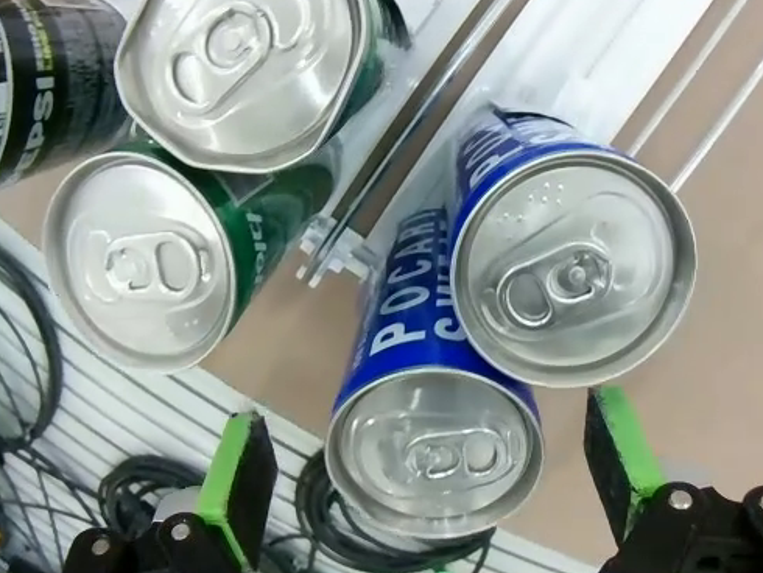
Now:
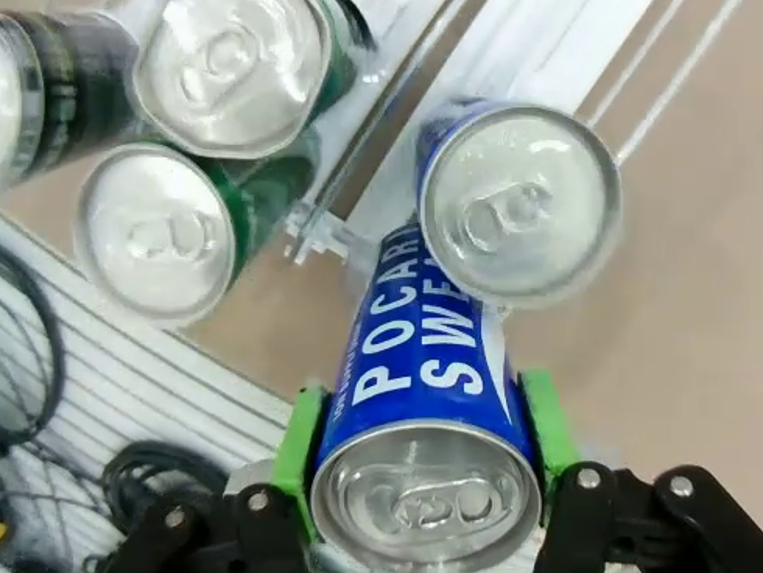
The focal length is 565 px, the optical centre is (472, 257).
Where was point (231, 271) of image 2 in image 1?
[232, 309]
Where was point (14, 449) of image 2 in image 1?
[8, 456]
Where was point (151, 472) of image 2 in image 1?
[149, 488]
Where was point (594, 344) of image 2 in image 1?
[630, 379]
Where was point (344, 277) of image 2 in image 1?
[360, 294]
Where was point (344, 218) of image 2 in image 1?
[365, 235]
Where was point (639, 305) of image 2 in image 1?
[680, 338]
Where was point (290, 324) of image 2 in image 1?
[300, 349]
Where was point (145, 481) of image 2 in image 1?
[143, 497]
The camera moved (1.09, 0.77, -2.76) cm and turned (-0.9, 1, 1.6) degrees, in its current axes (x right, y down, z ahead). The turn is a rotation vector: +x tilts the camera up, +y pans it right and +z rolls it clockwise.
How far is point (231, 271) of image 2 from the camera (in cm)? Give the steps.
Same point in image 1: (232, 309)
Lens distortion: too large to triangulate
Estimated depth ≈ 13.9 cm
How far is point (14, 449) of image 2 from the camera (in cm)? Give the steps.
Same point in image 1: (8, 456)
Lens distortion: too large to triangulate
Estimated depth ≈ 47.4 cm
